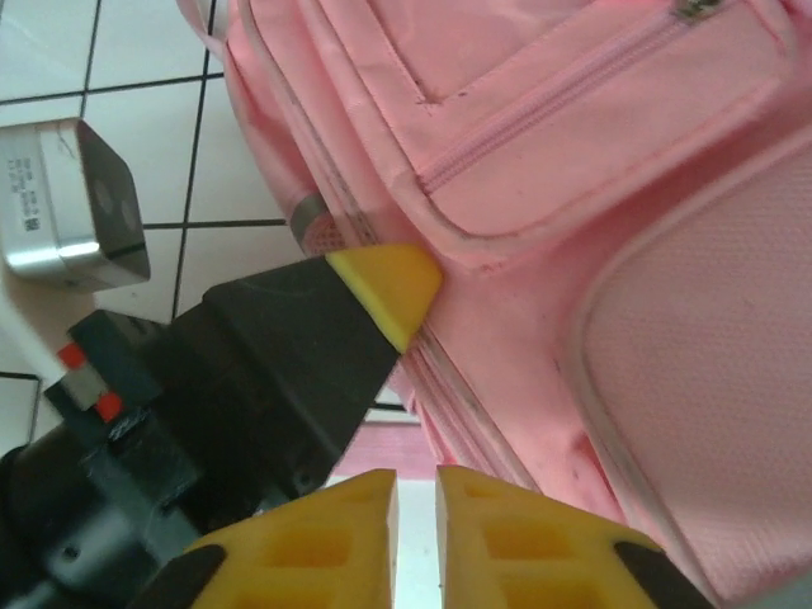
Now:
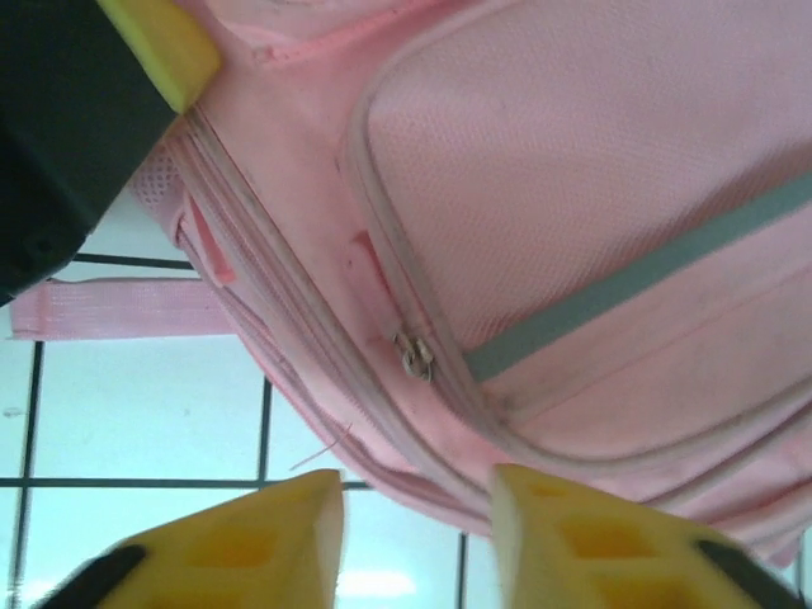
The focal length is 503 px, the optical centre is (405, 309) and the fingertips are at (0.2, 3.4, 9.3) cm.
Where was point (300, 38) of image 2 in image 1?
[511, 255]
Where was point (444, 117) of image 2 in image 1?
[674, 332]
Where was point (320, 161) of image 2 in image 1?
[538, 360]
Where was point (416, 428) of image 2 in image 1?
out of view
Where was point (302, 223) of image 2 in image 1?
[525, 428]
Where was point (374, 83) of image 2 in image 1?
[590, 295]
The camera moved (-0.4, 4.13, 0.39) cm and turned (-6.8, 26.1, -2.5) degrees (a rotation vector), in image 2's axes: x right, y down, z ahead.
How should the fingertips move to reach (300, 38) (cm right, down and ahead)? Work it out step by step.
Match in image 1: (511, 255)
Lens distortion: small
With the camera's turn undone = (511, 255) rotated by (6.8, -26.1, 2.5) degrees = (281, 191)
Parallax in y = 191 - 38 = 153 px
Pixels from centre = 191 - 309 = -118 px
Depth = (focal length × move down - pixels from centre × move ahead) / parallax = (503 × 4.13 - (-118) × 0.39) / 153 = (2077.39 - (-46.02)) / 153 = 2123.41 / 153 = 13.9 cm
Right of the camera = (x - centre x) × depth / focal length = (300 - 405) × 13.9 / 503 = -2.9 cm
Down from the camera = (y - centre y) × depth / focal length = (38 - 309) × 13.9 / 503 = -7.5 cm
Offset = (right, down, depth) - fingertips = (-2.9, -7.5, 13.9) - (0.2, 3.4, 9.3) = (-3.1, -10.9, 4.6) cm
Between the fingers? no
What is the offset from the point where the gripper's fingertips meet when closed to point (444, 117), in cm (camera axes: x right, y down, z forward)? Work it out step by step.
Match in image 1: (674, 332)
Lens distortion: small
With the camera's turn undone = (674, 332) rotated by (6.8, -26.1, 2.5) degrees = (423, 278)
Parallax in y = 278 - 117 = 161 px
Pixels from centre = 278 - 309 = -31 px
Depth = (focal length × move down - pixels from centre × move ahead) / parallax = (503 × 4.13 - (-31) × 0.39) / 161 = (2077.39 - (-12.09)) / 161 = 2089.48 / 161 = 13.0 cm
Right of the camera = (x - centre x) × depth / focal length = (444 - 405) × 13.0 / 503 = 1.0 cm
Down from the camera = (y - centre y) × depth / focal length = (117 - 309) × 13.0 / 503 = -5.0 cm
Offset = (right, down, depth) - fingertips = (1.0, -5.0, 13.0) - (0.2, 3.4, 9.3) = (0.8, -8.4, 3.7) cm
Between the fingers? no
